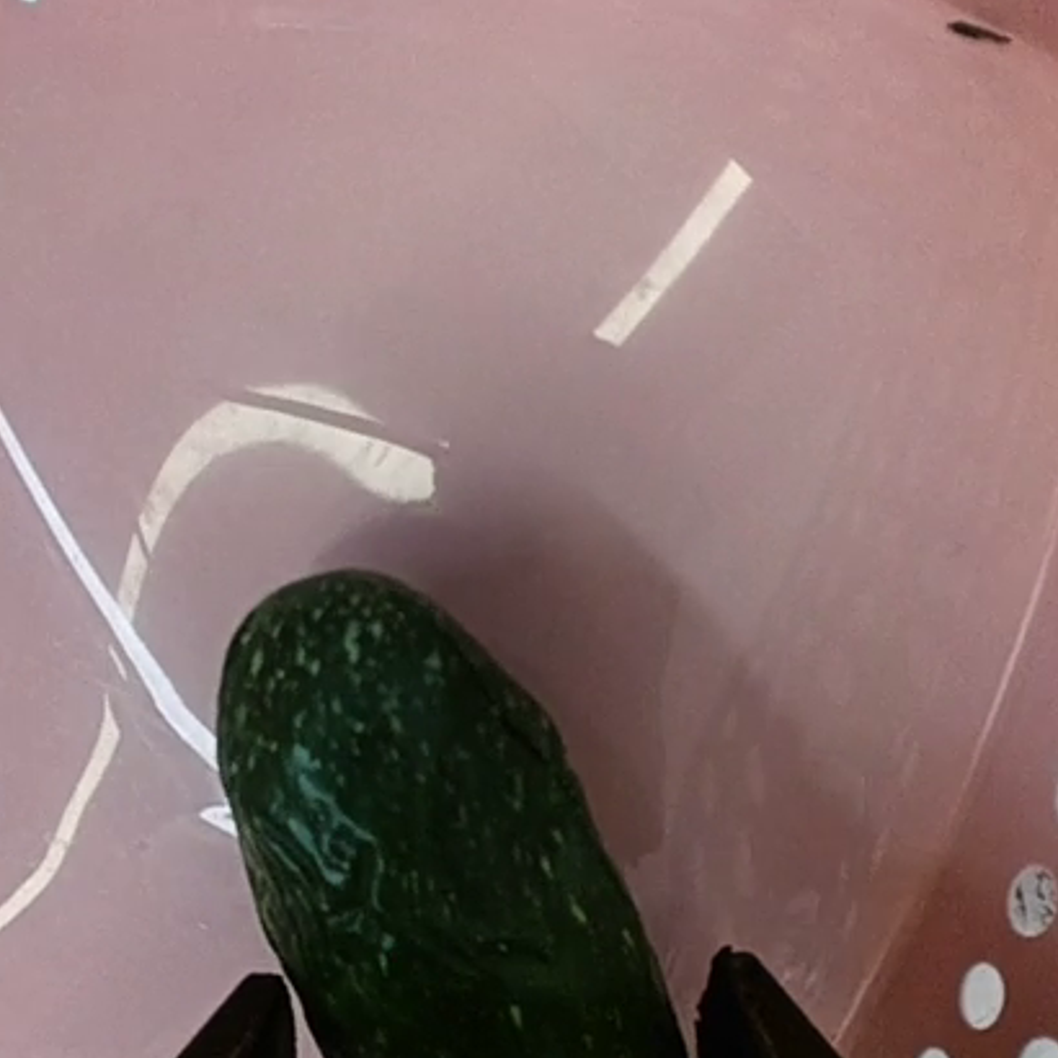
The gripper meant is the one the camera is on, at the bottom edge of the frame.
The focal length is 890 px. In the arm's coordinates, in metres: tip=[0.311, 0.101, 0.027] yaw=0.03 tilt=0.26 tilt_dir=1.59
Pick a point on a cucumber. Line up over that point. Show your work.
Cucumber: at (445, 907)
Spot straight below the gripper: (489, 1013)
Gap right in the picture ≈ -0.003 m
Gap up in the picture ≈ 0.025 m
Picture right, in the arm's axes = (cos(yaw), sin(yaw)) = (cos(0.03), sin(0.03)) = (1.000, 0.030)
Picture up, in the arm's axes = (-sin(yaw), cos(yaw)) = (-0.030, 1.000)
Move = gap right × picture right + gap up × picture up = -0.003 × (1.000, 0.030) + 0.025 × (-0.030, 1.000) = (-0.004, 0.025) m
New position = tip + move = (0.311, 0.101) + (-0.004, 0.025) = (0.307, 0.126) m
Length of the move = √((-0.004)² + 0.025²) = 0.025 m
Already lined up (within 0.02 m)? 0.025 ≥ 0.02, so no
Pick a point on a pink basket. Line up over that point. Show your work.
Pink basket: at (819, 365)
Spot straight below the gripper: (489, 1013)
Gap right in the picture ≈ 0.039 m
Gap up in the picture ≈ 0.072 m
Picture right, in the arm's axes = (cos(yaw), sin(yaw)) = (cos(0.03), sin(0.03)) = (1.000, 0.030)
Picture up, in the arm's axes = (-sin(yaw), cos(yaw)) = (-0.030, 1.000)
Move = gap right × picture right + gap up × picture up = 0.039 × (1.000, 0.030) + 0.072 × (-0.030, 1.000) = (0.037, 0.073) m
New position = tip + move = (0.311, 0.101) + (0.037, 0.073) = (0.348, 0.174) m
Length of the move = √(0.037² + 0.073²) = 0.082 m
Already lined up (within 0.02 m)? 0.082 ≥ 0.02, so no
